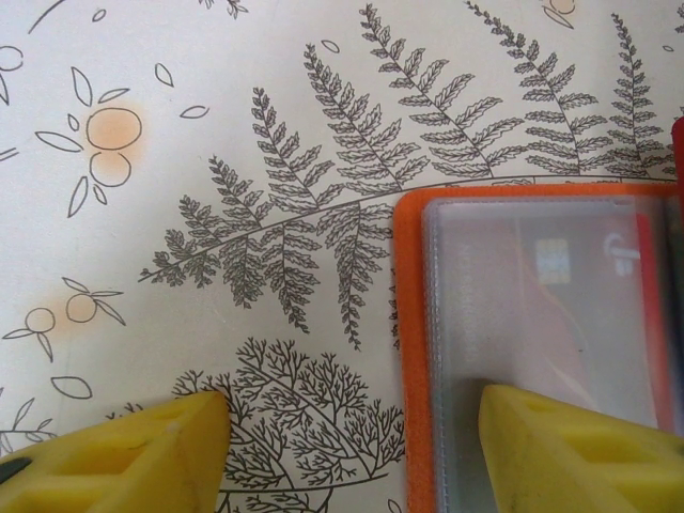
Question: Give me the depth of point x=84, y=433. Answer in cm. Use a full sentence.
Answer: Point x=84, y=433 has a depth from the camera of 7.3 cm.

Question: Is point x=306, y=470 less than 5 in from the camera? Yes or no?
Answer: Yes.

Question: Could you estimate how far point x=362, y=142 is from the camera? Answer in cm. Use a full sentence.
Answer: From the viewpoint of this photo, point x=362, y=142 is 10.6 cm away.

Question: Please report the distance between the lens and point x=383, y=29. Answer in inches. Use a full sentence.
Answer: The depth of point x=383, y=29 is 4.4 in.

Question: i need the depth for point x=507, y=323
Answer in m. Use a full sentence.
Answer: Measured from the camera, point x=507, y=323 is 0.100 m away.

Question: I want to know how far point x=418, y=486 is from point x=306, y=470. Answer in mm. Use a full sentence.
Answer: From point x=418, y=486 to point x=306, y=470 it is 27 mm.

